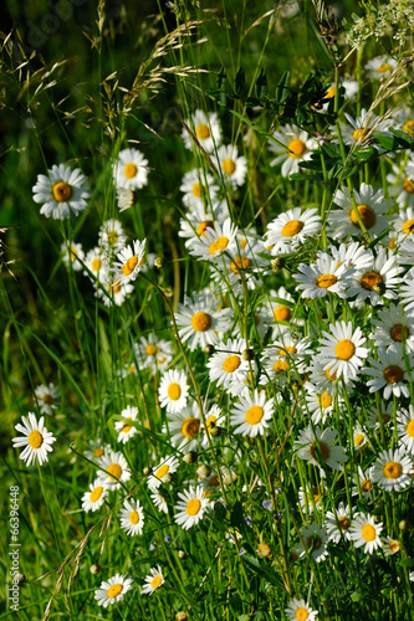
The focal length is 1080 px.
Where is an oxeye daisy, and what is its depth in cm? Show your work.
Location: (343, 349)
Opposite edges: (341, 322), (346, 381)
Size in the image = √((346 − 341)² + (381 − 322)²) = 59 px
True size ≈ 4.7 cm
Distance = focal length × true size / size in the image = 1080 × 4.7 / 59 = 86.0 cm
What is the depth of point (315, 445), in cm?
88.3
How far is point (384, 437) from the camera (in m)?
0.925
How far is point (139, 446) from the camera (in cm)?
119.5
